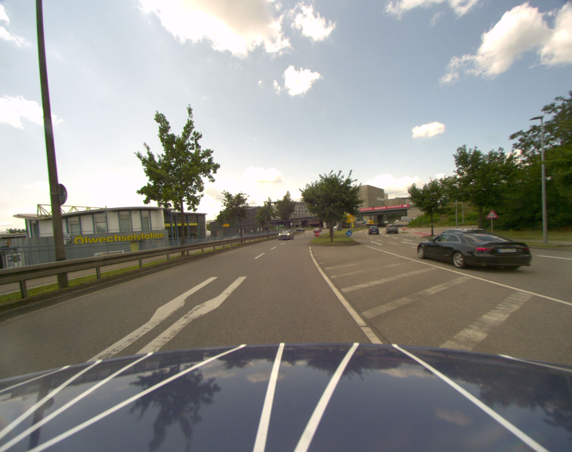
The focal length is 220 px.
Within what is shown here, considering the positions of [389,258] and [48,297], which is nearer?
[48,297]

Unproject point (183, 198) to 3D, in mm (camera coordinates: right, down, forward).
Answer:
(-5777, -1509, 12279)

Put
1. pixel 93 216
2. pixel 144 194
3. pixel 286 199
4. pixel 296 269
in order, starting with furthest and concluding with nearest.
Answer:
pixel 286 199
pixel 93 216
pixel 144 194
pixel 296 269

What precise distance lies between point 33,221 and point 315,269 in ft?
110

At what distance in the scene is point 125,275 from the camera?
27.1 ft

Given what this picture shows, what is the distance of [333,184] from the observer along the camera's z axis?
2203cm

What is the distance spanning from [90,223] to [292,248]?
2325 centimetres

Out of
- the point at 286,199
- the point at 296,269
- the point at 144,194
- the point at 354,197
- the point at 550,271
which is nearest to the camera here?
the point at 550,271

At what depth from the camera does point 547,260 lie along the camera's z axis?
5.63 metres

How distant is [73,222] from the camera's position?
23866mm

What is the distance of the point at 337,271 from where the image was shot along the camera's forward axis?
28.6 feet

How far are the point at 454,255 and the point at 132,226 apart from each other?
31227 mm

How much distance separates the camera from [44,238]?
73.1ft

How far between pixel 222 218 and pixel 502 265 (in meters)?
21.5

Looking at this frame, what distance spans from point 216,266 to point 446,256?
994 cm

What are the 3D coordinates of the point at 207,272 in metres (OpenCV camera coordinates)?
(-3.29, 1.95, 8.99)

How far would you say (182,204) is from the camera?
492 inches

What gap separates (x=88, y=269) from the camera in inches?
252

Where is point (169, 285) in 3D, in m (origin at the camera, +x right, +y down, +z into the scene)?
(-3.77, 1.93, 6.96)

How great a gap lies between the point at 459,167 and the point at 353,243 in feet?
41.0

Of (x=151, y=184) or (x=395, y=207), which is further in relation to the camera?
(x=395, y=207)

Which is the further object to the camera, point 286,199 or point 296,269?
point 286,199

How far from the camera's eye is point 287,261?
11.7 meters
